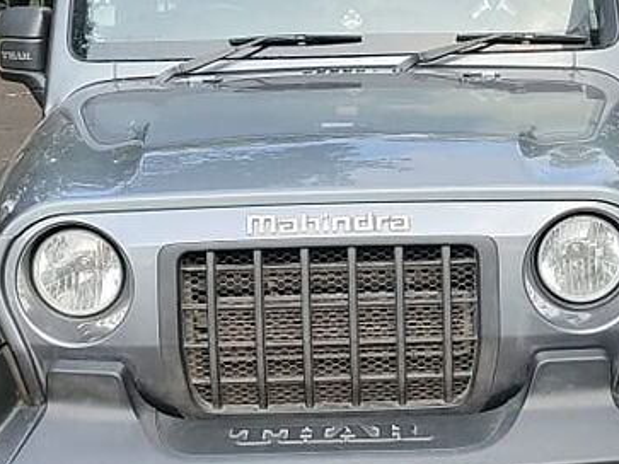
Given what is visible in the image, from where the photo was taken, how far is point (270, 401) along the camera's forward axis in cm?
283

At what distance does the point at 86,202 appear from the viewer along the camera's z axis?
2801 mm

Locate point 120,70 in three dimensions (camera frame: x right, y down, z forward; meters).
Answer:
(-0.55, -0.47, 3.99)

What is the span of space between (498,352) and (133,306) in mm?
743

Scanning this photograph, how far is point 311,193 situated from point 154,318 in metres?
0.40

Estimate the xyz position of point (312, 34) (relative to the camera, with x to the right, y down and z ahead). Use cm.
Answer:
(1, -58, 399)

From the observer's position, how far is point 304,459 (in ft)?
8.66

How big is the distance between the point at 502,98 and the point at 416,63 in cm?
44

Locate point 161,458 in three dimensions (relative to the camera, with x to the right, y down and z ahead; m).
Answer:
(-0.29, 0.44, 2.65)

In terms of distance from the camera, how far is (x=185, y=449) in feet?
8.80

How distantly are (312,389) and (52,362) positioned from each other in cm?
53

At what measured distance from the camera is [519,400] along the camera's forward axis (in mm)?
2725

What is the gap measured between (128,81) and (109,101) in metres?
0.26

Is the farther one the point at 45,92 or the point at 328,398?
the point at 45,92

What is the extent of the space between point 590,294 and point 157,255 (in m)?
0.88

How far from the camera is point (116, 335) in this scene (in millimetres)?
2779

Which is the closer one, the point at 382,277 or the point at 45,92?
the point at 382,277

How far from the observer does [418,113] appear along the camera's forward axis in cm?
329

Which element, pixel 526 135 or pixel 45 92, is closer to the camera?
pixel 526 135

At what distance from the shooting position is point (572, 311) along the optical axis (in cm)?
275

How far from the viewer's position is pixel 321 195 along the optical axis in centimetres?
274
